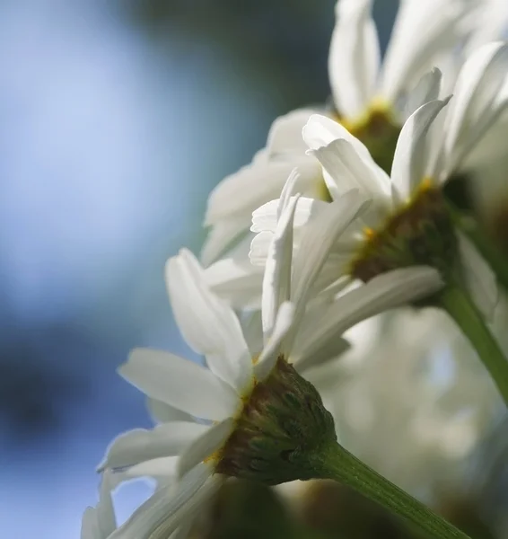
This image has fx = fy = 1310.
1. From the image, estimate how long the flower head at (247, 380) really is. (in inches)
1.7
2. Determine the physical width of the flower underside at (277, 430). (in inches)
0.5
3. Distance between the flower head at (247, 380) and the flower underside at (277, 430) please
(in inches)
0.3
4. Report the depth value at the flower underside at (277, 430). (in inches)
5.4
